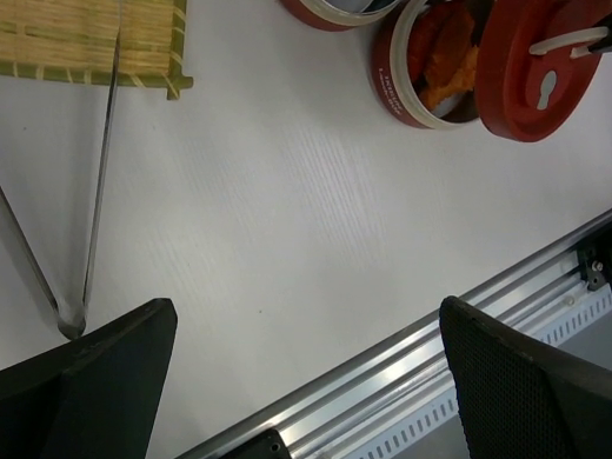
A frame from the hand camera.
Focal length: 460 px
> So how far away from us is the metal rail @ 412,379 in this picture, in inches? Leave out the unit.
19.4
> For the red round tin @ 403,70 and the surface at 264,397, whose distance to the camera is larger?
surface at 264,397
> Taking the surface at 516,437 as the closer one, how much farther is the surface at 418,363, in inches? Leave out the unit.
15.7
> Quick check: how far is the red round tin @ 403,70 from the metal rail @ 412,379, in inches? Leave out the unit.
12.5
> Which one is closer to the lens, the surface at 384,39 or the surface at 592,270, in this image?
surface at 384,39
> Estimate the distance from the camera to the surface at 203,206. I need it in inches. Leave out the unit.
14.8
